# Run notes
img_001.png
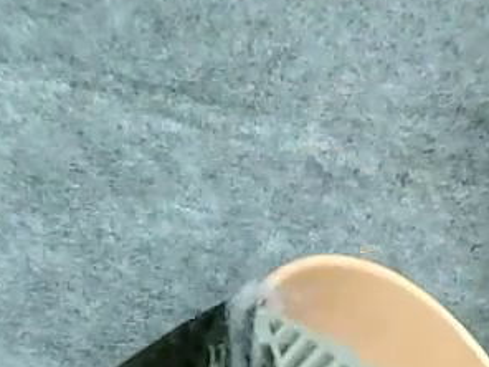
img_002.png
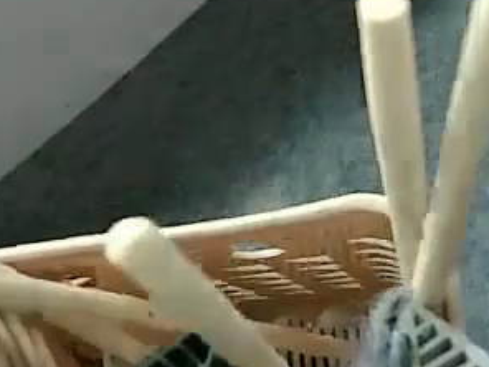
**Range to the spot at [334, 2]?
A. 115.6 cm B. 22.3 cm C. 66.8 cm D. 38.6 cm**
D

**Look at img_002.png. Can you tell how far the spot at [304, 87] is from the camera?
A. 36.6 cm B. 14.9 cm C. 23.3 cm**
A

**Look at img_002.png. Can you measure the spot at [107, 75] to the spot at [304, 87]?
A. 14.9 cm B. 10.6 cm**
B

